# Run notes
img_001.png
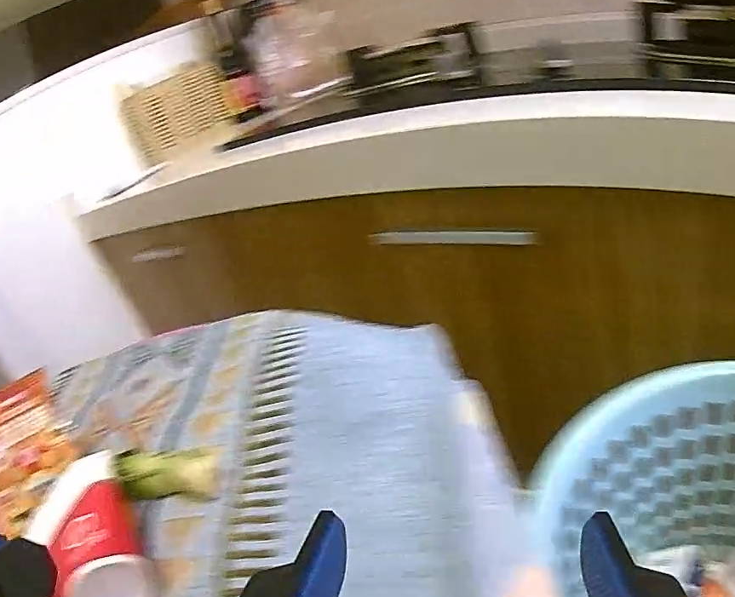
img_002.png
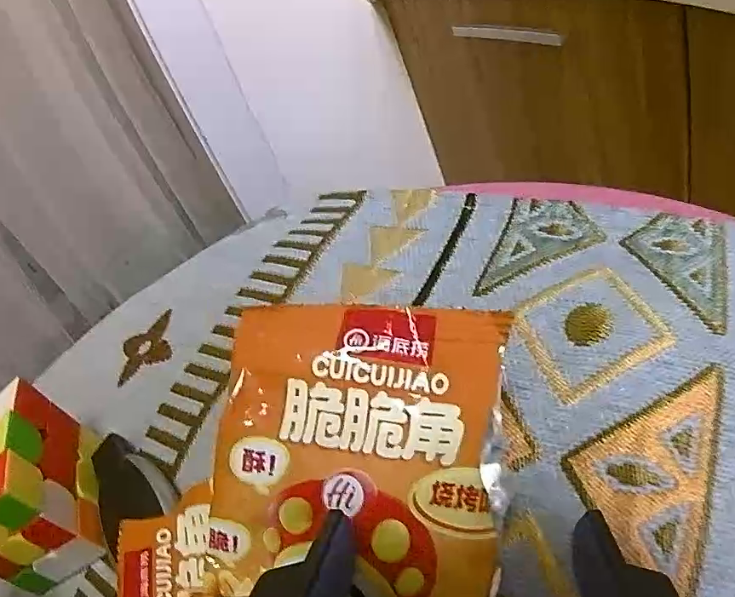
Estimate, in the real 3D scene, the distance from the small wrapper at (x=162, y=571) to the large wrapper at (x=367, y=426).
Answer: 7.7 cm
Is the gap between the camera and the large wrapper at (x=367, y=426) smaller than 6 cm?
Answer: No
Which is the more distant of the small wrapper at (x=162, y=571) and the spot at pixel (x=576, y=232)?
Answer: The spot at pixel (x=576, y=232)
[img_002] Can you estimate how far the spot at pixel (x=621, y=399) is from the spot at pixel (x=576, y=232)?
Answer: 8.4 cm
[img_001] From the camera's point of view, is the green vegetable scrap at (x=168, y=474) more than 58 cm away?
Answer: No
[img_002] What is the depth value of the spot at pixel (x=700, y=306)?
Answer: 15.0 cm
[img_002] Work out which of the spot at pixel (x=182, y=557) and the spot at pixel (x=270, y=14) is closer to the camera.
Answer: The spot at pixel (x=182, y=557)
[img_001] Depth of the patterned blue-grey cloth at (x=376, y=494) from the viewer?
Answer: 23.9 cm
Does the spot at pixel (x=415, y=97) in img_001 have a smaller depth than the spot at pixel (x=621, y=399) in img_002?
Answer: No
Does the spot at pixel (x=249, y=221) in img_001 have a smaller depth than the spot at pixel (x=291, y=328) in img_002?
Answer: No
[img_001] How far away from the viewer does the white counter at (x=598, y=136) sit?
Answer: 29.8 cm
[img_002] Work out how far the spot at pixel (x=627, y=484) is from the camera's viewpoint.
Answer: 11.6 cm
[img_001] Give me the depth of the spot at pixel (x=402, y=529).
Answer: 21.7 cm
